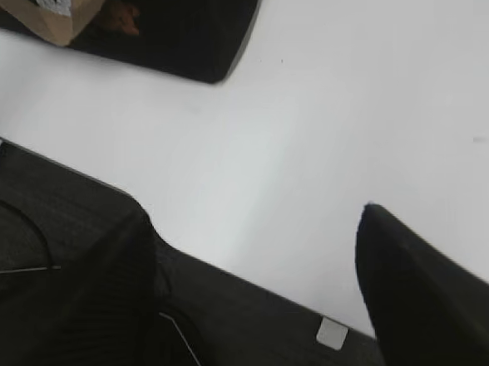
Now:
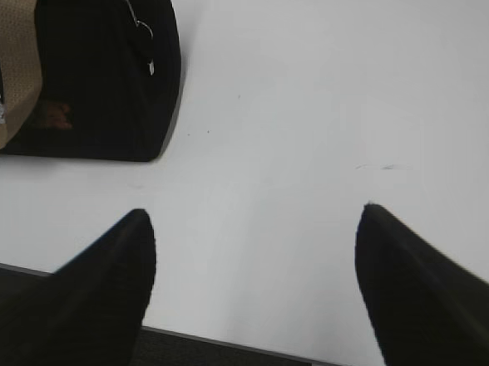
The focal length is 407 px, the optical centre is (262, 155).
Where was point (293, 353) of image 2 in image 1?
[329, 312]
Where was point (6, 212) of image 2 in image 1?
[65, 110]
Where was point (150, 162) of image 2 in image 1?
[213, 84]
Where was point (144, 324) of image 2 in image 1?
[185, 250]
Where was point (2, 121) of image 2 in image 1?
[69, 14]
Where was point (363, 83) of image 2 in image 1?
[469, 32]
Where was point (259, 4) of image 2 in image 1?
out of view
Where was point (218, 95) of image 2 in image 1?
[298, 20]
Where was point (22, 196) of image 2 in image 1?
[82, 96]
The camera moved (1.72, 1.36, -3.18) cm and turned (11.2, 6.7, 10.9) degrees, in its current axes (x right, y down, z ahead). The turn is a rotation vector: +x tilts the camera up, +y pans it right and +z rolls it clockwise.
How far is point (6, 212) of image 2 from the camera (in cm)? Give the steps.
Match in image 1: (65, 110)
Lens distortion: small
With the camera's turn undone = (65, 110) rotated by (-11.2, -6.7, -10.9) degrees = (3, 235)
Shift in y = 235 - 212 = 23 px
Pixels from centre = 235 - 155 = 80 px
Depth = (focal length × move down - pixels from centre × move ahead) / shift = (407 × 1.36 - 80 × (-3.18)) / 23 = (553.52 - (-254.4)) / 23 = 807.92 / 23 = 35.1 cm
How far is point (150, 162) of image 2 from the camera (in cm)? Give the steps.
Match in image 1: (213, 84)
Lens distortion: small
With the camera's turn undone = (213, 84) rotated by (-11.2, -6.7, -10.9) degrees = (160, 178)
Shift in y = 178 - 162 = 16 px
Pixels from centre = 178 - 155 = 23 px
Depth = (focal length × move down - pixels from centre × move ahead) / shift = (407 × 1.36 - 23 × (-3.18)) / 16 = (553.52 - (-73.14)) / 16 = 626.66 / 16 = 39.2 cm
